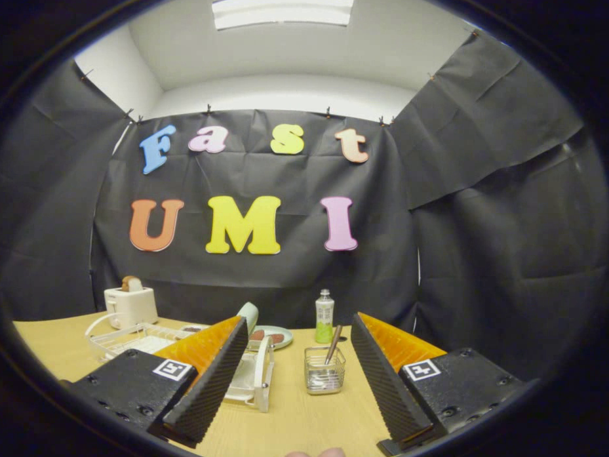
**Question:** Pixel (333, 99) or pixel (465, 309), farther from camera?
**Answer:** Pixel (333, 99)

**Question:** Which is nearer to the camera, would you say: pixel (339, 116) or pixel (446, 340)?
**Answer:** Pixel (446, 340)

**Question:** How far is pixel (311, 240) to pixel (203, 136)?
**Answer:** 948 millimetres

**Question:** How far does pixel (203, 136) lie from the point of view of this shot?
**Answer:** 1043 millimetres

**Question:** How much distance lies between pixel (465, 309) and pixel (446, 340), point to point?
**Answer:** 205 millimetres

